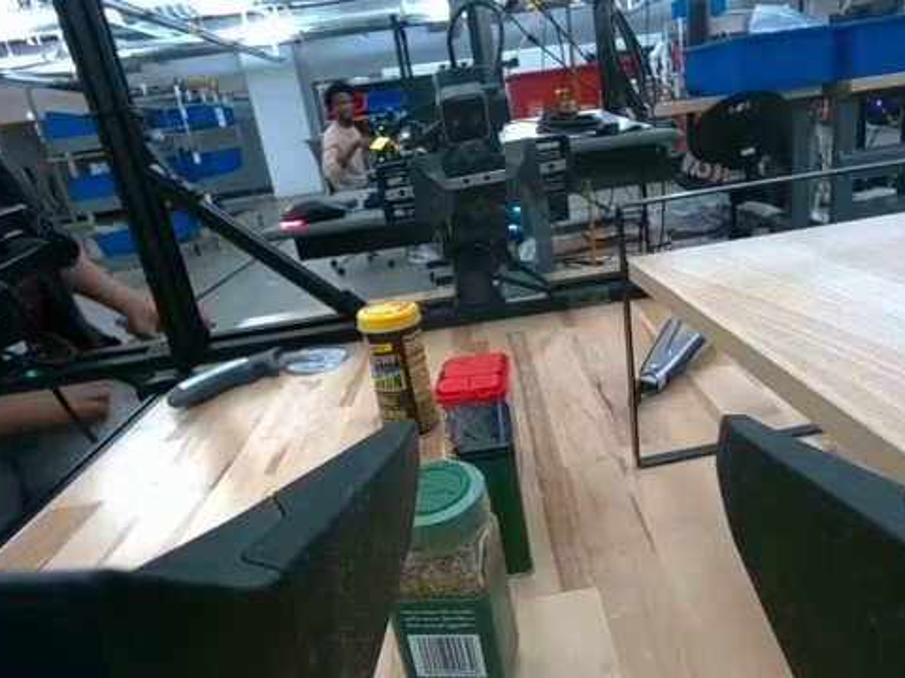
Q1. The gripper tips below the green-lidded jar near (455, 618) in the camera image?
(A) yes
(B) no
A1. (B)

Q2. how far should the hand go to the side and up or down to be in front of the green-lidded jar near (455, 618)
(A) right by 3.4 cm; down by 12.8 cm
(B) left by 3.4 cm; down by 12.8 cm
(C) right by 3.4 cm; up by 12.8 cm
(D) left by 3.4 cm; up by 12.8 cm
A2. (B)

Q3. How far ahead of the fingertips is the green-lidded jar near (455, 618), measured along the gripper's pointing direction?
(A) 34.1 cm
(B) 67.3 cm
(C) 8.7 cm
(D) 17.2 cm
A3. (C)

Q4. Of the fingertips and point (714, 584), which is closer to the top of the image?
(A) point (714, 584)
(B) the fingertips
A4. (B)

